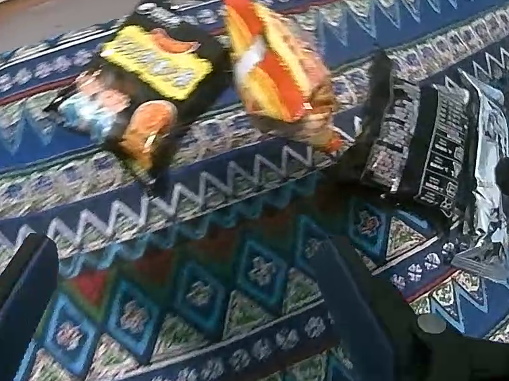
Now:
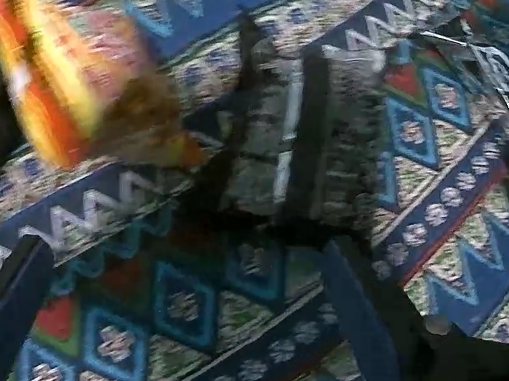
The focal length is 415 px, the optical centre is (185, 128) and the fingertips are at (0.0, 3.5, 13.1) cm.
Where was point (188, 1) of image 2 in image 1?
[338, 33]
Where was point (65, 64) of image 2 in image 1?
[289, 54]
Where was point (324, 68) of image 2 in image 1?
[434, 94]
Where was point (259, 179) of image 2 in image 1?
[388, 161]
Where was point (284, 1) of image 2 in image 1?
[404, 47]
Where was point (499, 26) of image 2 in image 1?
out of view
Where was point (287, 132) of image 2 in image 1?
[408, 133]
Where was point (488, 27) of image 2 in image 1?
out of view
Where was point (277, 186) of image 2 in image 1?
[398, 169]
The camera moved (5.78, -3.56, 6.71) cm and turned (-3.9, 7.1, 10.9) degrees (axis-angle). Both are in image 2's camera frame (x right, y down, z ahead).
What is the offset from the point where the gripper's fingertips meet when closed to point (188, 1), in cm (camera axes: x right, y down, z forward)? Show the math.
Match in image 1: (338, 33)
Lens distortion: too large to triangulate
Estimated depth: about 21.7 cm
Right of the camera: about 0.1 cm
Down from the camera: about -6.9 cm
From the fingertips = (right, down, depth) - fingertips = (0.1, -6.9, 21.7) - (0.0, 3.5, 13.1) = (0.1, -10.4, 8.6) cm
If I closed now, would that point be between the fingertips? no
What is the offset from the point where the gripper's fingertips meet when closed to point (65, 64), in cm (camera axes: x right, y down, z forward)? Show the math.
Match in image 1: (289, 54)
Lens distortion: small
With the camera's turn undone = (289, 54) rotated by (3.9, -7.1, -10.9) degrees = (219, 13)
Disparity in x = 219 - 65 = 154 px
Pixels from centre = 219 - 185 = 34 px
Depth = (focal length * move right - pixels from centre * move ahead) / disparity = (415 * 5.78 - 34 * 6.71) / 154 = (2398.7 - 228.14) / 154 = 2170.56 / 154 = 14.1 cm
Right of the camera: about -4.2 cm
Down from the camera: about -2.3 cm
From the fingertips = (right, down, depth) - fingertips = (-4.2, -2.3, 14.1) - (0.0, 3.5, 13.1) = (-4.2, -5.8, 1.0) cm
If I closed now, would that point be between the fingertips? no
